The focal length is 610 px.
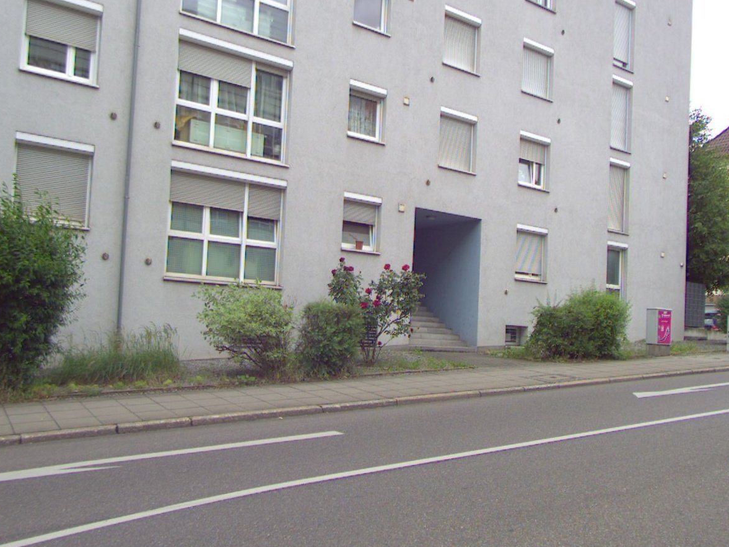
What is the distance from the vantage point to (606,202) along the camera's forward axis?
71.9 feet

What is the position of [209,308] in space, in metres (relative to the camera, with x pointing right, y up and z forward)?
(-2.90, -0.63, 11.09)

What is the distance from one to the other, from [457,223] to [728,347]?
9.06m

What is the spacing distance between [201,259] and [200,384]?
384 centimetres

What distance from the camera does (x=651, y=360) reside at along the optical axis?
15.7 m

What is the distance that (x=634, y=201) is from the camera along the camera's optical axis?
2257cm

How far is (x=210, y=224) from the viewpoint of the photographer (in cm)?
1329

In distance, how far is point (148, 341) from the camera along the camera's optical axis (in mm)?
10869

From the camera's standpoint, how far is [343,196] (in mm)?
15327

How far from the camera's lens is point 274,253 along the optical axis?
14105mm

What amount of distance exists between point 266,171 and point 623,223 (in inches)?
550

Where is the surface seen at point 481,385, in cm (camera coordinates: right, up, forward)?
(204, -191, 1104)

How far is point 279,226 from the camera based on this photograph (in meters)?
14.1

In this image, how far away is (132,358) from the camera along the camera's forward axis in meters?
10.1

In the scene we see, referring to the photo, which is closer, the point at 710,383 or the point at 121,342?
the point at 121,342

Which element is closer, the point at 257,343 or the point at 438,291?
the point at 257,343

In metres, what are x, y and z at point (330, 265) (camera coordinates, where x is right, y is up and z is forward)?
(-0.82, 0.18, 14.37)

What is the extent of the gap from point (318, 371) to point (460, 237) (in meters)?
8.27

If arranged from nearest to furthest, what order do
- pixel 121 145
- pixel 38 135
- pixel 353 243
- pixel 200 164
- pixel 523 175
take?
pixel 38 135
pixel 121 145
pixel 200 164
pixel 353 243
pixel 523 175

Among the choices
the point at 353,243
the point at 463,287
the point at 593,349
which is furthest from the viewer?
the point at 463,287

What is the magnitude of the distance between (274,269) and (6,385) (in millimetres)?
6652

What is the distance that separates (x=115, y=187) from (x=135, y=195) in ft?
1.38
